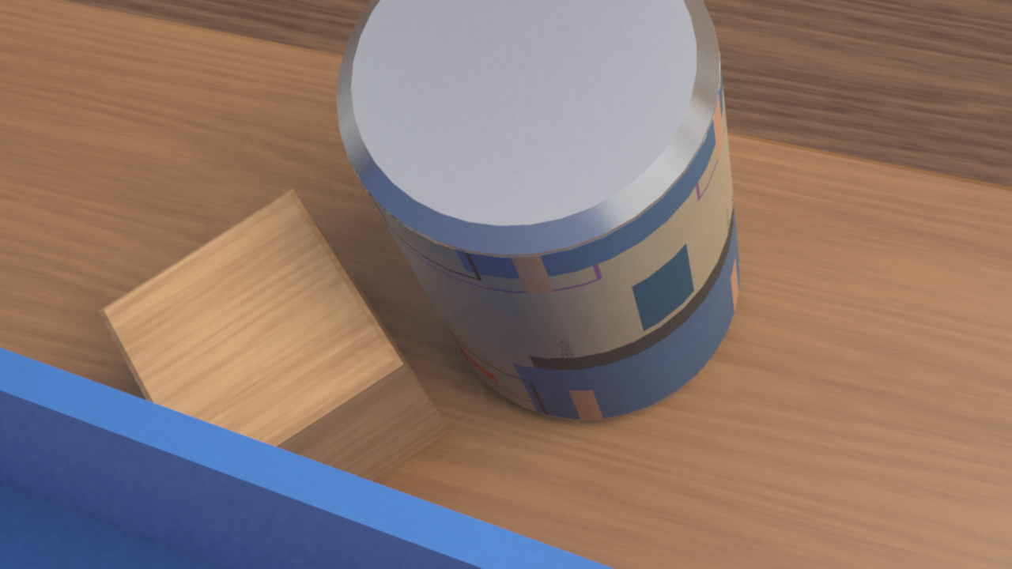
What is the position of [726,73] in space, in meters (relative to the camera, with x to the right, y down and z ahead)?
(0.199, -0.190, 1.423)

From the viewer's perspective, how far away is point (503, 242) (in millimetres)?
286

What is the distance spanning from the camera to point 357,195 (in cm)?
41.8

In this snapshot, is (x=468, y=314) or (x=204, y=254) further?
(x=204, y=254)

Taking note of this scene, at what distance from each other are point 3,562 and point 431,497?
10.9 cm

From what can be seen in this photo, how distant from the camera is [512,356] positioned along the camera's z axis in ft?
1.126

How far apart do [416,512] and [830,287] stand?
0.672 feet

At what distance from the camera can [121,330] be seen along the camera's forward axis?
35.6 cm

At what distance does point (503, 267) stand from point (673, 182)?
35 millimetres

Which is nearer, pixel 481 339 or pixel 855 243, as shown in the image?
pixel 481 339

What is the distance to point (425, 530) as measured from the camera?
20.4cm

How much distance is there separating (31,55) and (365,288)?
12.9cm

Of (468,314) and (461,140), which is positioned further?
(468,314)

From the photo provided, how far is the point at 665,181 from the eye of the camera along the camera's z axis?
0.286m

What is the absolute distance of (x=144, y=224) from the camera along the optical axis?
1.399 feet

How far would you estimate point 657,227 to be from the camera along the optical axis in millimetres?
296

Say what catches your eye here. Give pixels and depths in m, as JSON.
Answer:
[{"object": "block", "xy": [276, 346], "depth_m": 0.348}]

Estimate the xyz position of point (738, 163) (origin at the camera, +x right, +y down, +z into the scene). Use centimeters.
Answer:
(5.9, -3.1, 40.3)
